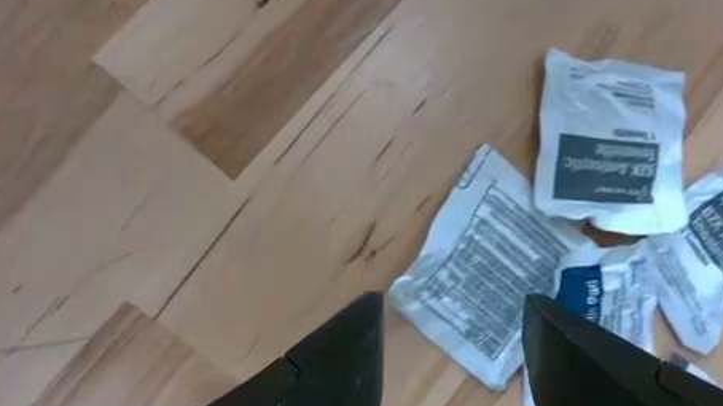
1. Please report the distance between the lens and point [317, 204]. I need it in millimetres.
140 millimeters
2. How much distance separates the camera from point [7, 333] in millimetres?
125 millimeters
3. What's the distance from my viewpoint to point [443, 174] in millimetres?
147 millimeters
4. Report the depth value at point [505, 298]. I need it in millimetres.
148 millimeters
